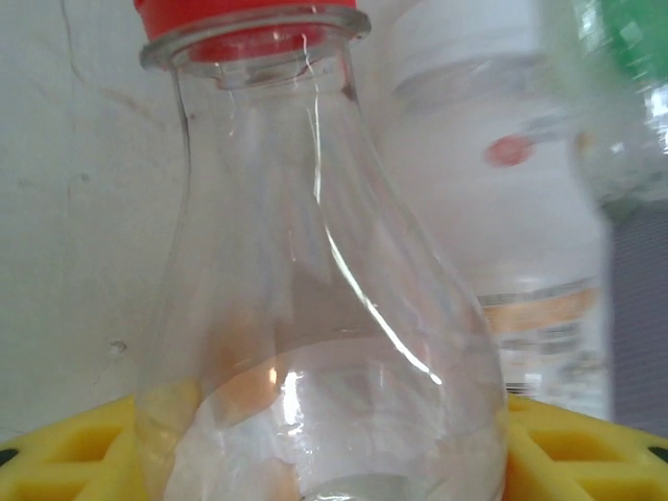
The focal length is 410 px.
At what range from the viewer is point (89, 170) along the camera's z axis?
9.7 centimetres

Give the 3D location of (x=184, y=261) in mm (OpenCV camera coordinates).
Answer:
(-38, 3, 109)

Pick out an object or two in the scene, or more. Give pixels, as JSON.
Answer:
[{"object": "clear plastic bottle", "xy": [313, 313]}]

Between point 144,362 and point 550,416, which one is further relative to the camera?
point 144,362

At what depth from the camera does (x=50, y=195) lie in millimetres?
93

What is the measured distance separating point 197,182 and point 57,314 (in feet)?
0.15

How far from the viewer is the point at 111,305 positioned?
101 millimetres

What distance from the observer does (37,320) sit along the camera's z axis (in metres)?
0.09

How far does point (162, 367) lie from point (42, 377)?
2.6 centimetres

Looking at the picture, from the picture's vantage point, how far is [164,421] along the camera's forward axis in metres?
0.07

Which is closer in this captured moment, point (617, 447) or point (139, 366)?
point (617, 447)

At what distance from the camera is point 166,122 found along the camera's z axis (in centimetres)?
10.5

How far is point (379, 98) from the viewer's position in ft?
0.45

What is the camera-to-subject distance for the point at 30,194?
0.298 ft

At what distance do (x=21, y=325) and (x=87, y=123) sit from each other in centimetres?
4.9

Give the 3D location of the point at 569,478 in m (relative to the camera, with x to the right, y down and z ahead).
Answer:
(0.033, 0.031, 0.056)

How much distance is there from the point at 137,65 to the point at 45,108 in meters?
0.02

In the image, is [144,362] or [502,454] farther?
[144,362]
